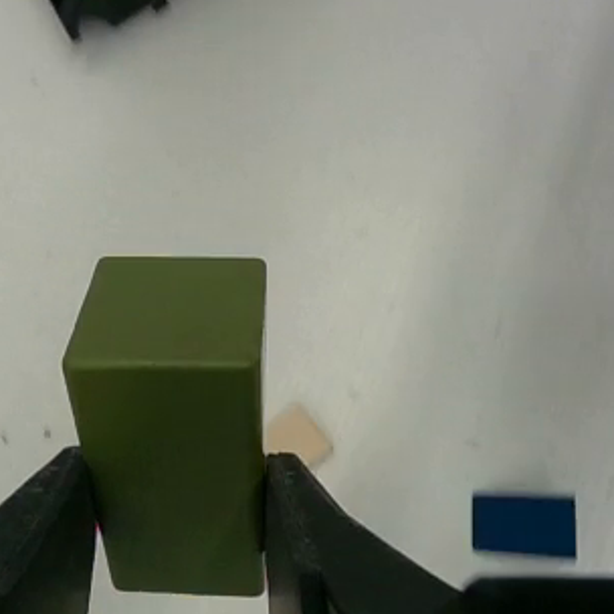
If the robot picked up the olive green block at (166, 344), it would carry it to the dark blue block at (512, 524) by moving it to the right in the frame.
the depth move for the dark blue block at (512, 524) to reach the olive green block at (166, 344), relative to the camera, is closer
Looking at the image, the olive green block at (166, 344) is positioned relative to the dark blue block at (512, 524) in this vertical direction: up.
